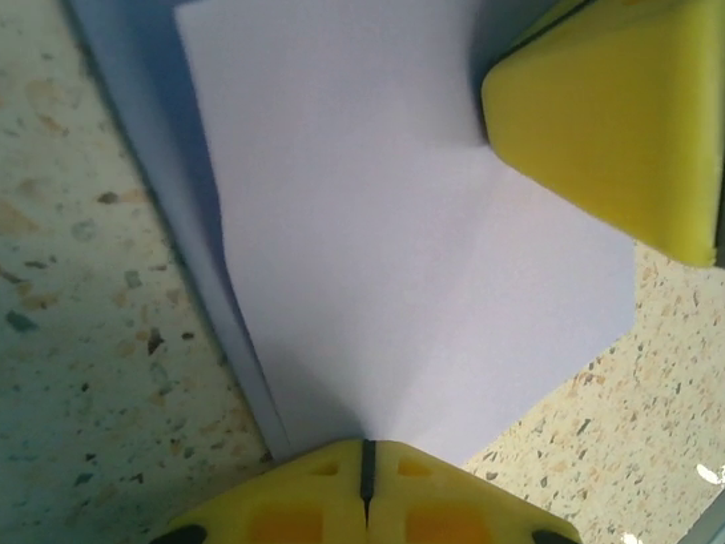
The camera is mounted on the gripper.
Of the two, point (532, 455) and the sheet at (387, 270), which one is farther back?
point (532, 455)
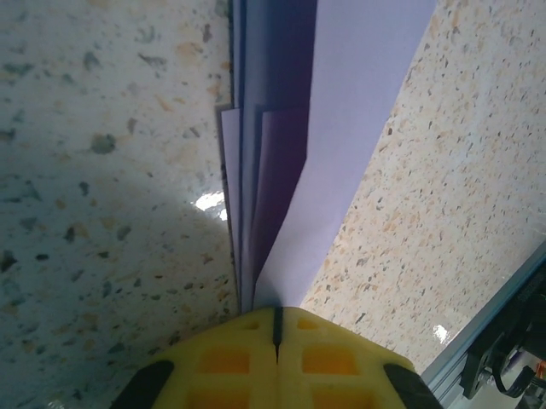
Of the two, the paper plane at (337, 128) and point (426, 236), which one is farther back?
point (426, 236)
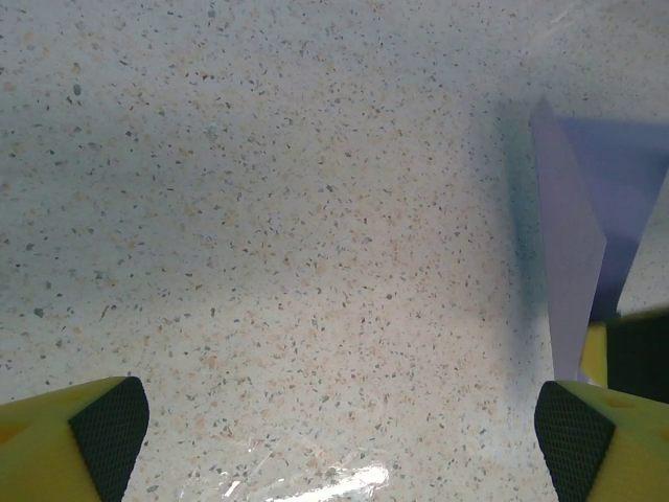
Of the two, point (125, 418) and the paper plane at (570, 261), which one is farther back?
paper plane at (570, 261)
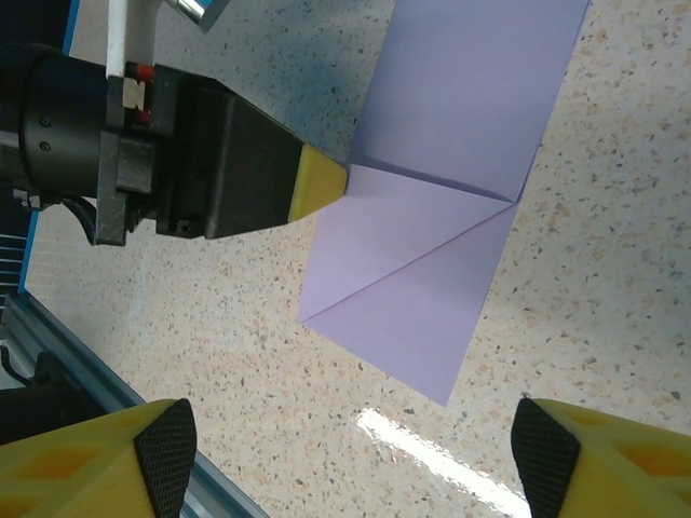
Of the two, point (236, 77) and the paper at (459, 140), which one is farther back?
point (236, 77)
